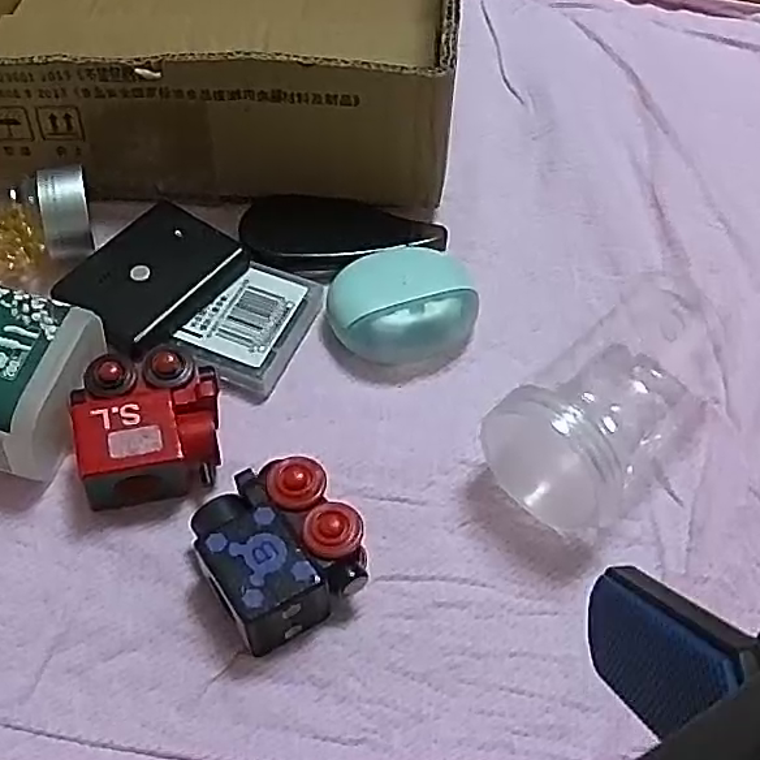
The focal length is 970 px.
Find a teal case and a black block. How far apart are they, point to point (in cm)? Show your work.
Teal case: pixel (396, 305), depth ≈ 35.9 cm
Black block: pixel (280, 558), depth ≈ 28.8 cm
Offset across the image ≈ 9.0 cm
Depth offset = 35.9 - 28.8 = 7.1 cm
Total distance = sqrt(offset across the image^2 + depth offset^2) = sqrt(9.0^2 + 7.1^2) = 11.5 cm
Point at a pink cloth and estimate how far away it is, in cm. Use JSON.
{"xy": [703, 178], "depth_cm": 42.3}
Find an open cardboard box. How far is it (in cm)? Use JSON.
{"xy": [181, 115], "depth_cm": 38.5}
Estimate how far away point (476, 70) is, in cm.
48.6
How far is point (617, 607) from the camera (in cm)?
12.3
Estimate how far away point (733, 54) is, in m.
0.495
